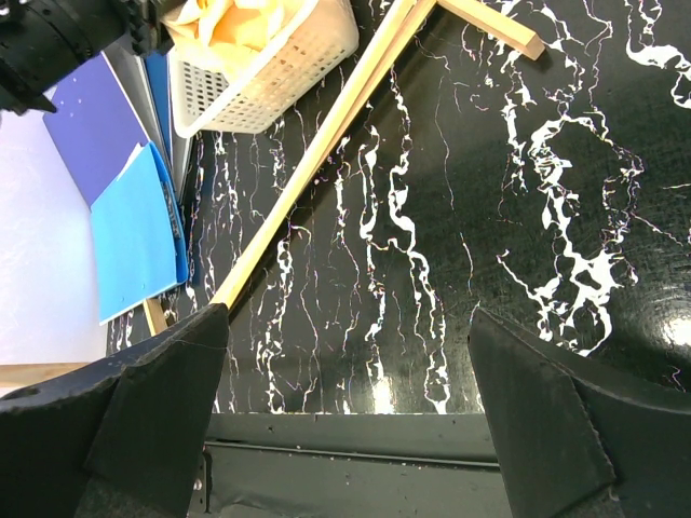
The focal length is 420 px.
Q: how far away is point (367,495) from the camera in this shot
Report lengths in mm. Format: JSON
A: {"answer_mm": 386}
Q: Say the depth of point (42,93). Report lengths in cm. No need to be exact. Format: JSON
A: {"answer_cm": 36}
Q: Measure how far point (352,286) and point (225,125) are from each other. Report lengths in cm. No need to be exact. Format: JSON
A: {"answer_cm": 26}
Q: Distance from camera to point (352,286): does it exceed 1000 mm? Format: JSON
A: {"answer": false}
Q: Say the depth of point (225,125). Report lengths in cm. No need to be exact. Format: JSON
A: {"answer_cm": 51}
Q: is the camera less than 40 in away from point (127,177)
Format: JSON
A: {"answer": true}
